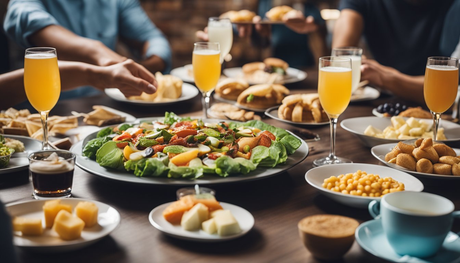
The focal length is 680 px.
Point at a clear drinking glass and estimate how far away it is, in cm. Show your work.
Pixel: (334, 97)
Edge pixels: (331, 163), (336, 57)
Size in the image = sqrt((336 - 331)^2 + (163 - 57)^2) = 106 px
Physical size ≈ 20.1 cm
Distance from the camera = focal length * physical size / size in the image = 680 * 20.1 / 106 = 128.9 cm
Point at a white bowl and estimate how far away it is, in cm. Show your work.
Pixel: (348, 168)
Edge pixels: (305, 179), (422, 184)
Size in the image = sqrt((422 - 305)^2 + (184 - 179)^2) = 117 px
Physical size ≈ 19.8 cm
Distance from the camera = focal length * physical size / size in the image = 680 * 19.8 / 117 = 115.1 cm
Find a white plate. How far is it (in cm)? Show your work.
Pixel: (179, 181)
Edge pixels: (76, 163), (306, 157)
Size in the image = sqrt((306 - 76)^2 + (163 - 157)^2) = 230 px
Physical size ≈ 38.9 cm
Distance from the camera = focal length * physical size / size in the image = 680 * 38.9 / 230 = 115.0 cm
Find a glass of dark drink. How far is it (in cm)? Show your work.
Pixel: (52, 173)
Edge pixels: (49, 197), (54, 149)
Size in the image = sqrt((54 - 49)^2 + (197 - 149)^2) = 48 px
Physical size ≈ 7.6 cm
Distance from the camera = focal length * physical size / size in the image = 680 * 7.6 / 48 = 107.7 cm
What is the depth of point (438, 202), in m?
0.949
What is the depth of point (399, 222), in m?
0.910
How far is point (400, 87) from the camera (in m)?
1.817
